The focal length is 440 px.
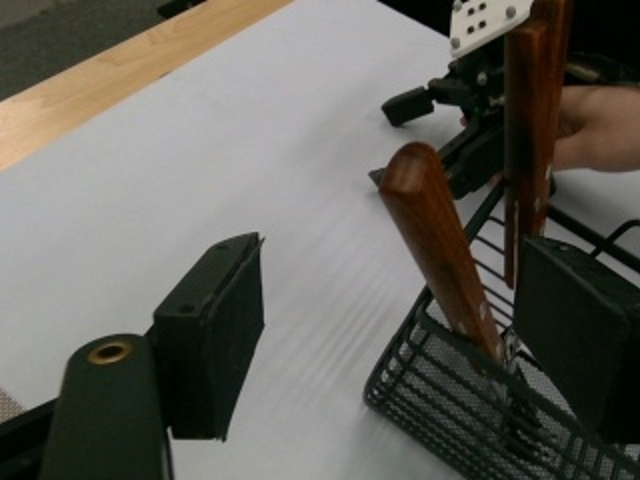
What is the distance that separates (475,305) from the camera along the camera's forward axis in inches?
4.25

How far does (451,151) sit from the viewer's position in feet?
0.938

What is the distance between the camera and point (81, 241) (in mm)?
285

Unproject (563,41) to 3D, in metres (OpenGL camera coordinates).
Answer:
(0.082, 0.067, -0.140)

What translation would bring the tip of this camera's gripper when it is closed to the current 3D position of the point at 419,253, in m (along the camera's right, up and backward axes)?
(0.007, 0.004, 0.006)

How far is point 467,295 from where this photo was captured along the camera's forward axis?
0.118m

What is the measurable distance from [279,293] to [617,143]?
235 mm

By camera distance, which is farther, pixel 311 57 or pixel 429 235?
pixel 311 57

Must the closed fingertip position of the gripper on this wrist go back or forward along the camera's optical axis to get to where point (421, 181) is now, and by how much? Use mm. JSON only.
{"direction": "back", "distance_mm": 21}

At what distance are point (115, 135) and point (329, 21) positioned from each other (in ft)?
0.823

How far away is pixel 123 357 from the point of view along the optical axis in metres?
0.068

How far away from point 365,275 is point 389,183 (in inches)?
8.09

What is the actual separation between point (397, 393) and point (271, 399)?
7.2 cm

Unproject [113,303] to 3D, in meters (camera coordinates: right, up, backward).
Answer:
(-0.122, -0.037, -0.265)

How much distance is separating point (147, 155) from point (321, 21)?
0.242 m

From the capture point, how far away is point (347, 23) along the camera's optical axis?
0.456 metres

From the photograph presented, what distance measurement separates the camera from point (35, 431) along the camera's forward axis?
6.4 centimetres

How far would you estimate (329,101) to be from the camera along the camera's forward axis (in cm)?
38.6

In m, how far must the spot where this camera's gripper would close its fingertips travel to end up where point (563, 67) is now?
0.104

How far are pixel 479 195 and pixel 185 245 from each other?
0.749ft

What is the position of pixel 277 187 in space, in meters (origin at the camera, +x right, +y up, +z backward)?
(-0.031, 0.039, -0.328)

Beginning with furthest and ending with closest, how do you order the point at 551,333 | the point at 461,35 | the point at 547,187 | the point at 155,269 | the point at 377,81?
the point at 377,81
the point at 155,269
the point at 461,35
the point at 547,187
the point at 551,333

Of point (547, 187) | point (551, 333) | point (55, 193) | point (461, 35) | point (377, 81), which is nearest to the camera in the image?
point (551, 333)

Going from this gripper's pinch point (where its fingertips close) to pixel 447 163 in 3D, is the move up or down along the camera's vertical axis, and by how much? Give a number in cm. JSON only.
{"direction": "up", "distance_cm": 6.0}

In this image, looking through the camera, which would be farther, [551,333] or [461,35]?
[461,35]

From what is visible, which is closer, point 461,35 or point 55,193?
point 461,35

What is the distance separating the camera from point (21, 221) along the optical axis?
0.288 meters
